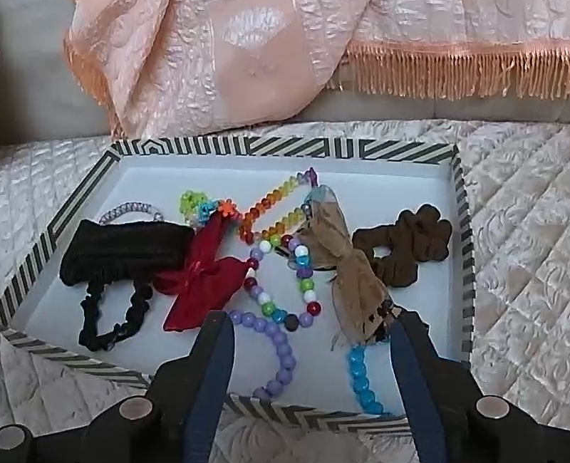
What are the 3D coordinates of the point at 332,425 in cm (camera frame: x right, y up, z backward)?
(2.5, -10.7, -22.6)

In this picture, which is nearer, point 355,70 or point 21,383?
point 21,383

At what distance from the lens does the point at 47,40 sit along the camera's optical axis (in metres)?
0.499

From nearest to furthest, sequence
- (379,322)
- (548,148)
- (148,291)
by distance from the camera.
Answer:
(379,322), (148,291), (548,148)

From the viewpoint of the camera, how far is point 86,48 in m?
0.431

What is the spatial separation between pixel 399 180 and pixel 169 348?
0.232 m

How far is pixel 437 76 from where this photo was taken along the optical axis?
38.8cm

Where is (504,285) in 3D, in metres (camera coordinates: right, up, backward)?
(0.154, -0.039, -0.282)

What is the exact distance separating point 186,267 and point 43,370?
0.461 feet

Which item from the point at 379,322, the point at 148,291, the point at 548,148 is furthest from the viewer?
the point at 548,148

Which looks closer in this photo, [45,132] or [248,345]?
[248,345]

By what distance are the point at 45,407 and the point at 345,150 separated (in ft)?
1.040

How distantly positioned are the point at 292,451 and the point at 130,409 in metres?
0.179

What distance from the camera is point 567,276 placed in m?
0.275

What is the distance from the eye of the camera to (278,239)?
0.336m

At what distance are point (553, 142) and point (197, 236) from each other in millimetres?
363

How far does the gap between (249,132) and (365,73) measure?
142 millimetres

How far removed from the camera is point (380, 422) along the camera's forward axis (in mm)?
206

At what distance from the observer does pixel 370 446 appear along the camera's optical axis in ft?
0.731

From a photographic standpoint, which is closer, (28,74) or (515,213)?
(515,213)

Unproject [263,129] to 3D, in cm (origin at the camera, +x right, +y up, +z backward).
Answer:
(-2.4, 11.1, -47.5)

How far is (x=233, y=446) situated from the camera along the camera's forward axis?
0.235 m

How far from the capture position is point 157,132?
479 mm
